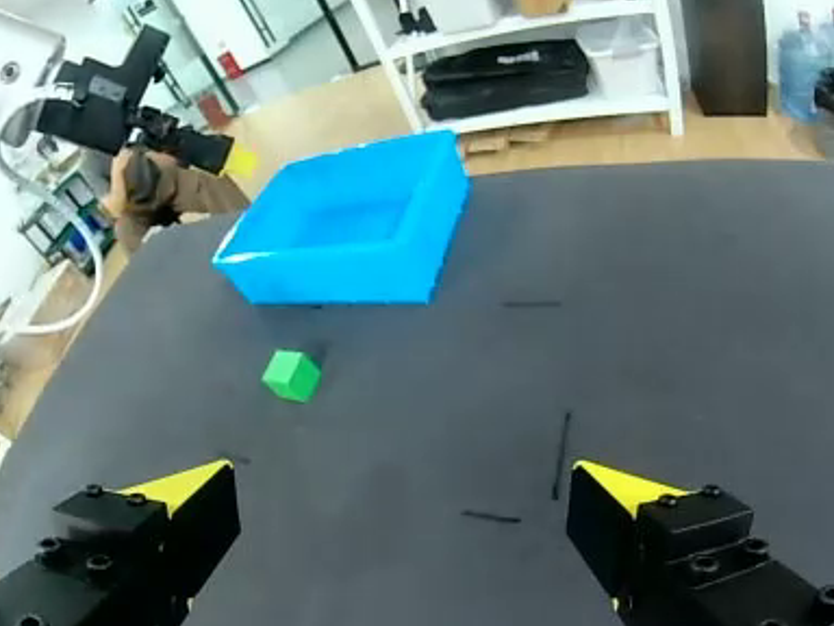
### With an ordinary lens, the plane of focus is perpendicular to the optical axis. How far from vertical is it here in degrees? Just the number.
44

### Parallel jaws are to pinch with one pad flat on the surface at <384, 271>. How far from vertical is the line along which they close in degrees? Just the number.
87

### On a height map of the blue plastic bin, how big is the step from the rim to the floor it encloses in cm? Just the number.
7.0

